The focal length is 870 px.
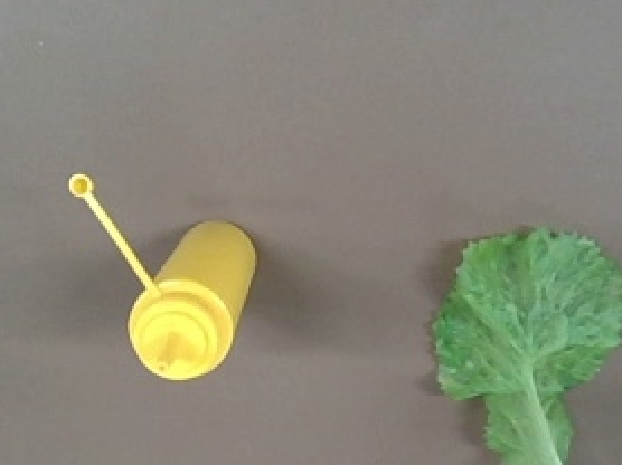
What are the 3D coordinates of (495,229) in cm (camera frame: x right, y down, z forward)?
(11.0, -0.1, 52.1)

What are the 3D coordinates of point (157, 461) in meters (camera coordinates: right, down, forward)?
(-0.101, 0.151, 0.555)

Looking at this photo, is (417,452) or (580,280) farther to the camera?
(417,452)

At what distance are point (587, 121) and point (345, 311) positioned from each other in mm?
179

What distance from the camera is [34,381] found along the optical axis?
54.5 cm

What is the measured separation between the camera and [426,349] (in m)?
0.54

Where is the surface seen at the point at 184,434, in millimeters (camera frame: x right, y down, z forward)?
(-82, 132, 551)

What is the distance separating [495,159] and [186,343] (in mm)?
229

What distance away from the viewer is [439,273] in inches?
20.75

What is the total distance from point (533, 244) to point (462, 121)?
0.08 meters

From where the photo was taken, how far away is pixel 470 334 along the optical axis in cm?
52.4

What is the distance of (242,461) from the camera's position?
554mm

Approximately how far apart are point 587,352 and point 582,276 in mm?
48

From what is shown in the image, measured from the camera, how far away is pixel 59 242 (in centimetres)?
52.6

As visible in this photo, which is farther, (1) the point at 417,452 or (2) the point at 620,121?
(1) the point at 417,452

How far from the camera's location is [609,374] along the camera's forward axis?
1.766 ft

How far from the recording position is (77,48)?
0.50 meters

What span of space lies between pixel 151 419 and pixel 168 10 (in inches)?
9.84

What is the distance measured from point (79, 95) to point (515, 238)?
268 mm

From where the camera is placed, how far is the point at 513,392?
1.686 ft
